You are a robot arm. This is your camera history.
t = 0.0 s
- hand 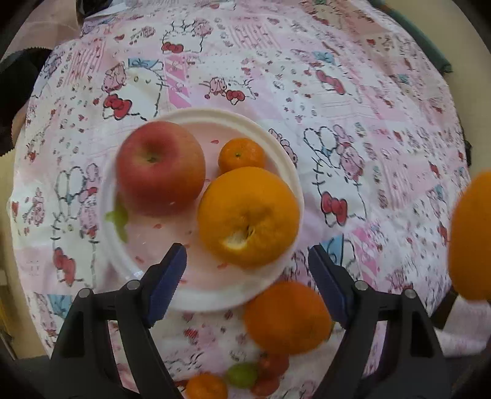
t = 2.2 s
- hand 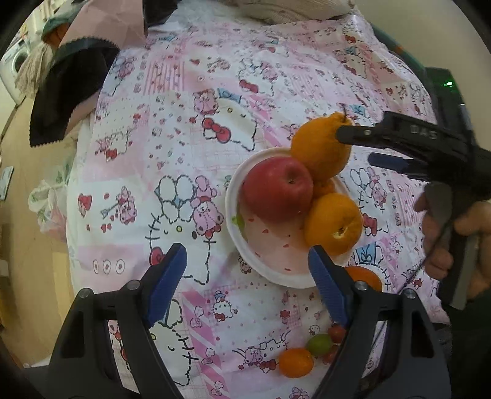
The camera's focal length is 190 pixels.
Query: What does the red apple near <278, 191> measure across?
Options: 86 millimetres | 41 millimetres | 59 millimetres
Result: 86 millimetres
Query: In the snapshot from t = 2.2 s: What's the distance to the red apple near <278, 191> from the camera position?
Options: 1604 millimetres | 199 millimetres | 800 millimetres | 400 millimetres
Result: 199 millimetres
